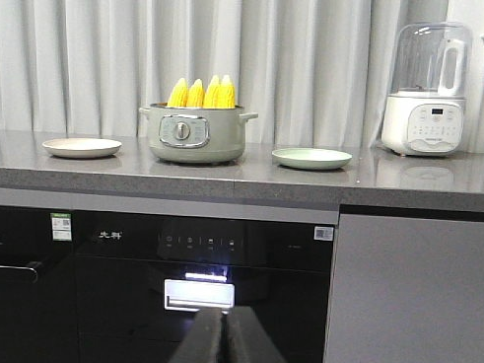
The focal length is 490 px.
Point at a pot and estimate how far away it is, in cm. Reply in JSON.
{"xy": [183, 133], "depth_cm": 111.9}
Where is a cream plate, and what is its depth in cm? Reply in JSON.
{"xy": [330, 162], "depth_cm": 113.9}
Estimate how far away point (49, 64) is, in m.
1.647
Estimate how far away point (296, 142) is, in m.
1.630
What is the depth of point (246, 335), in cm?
10.0
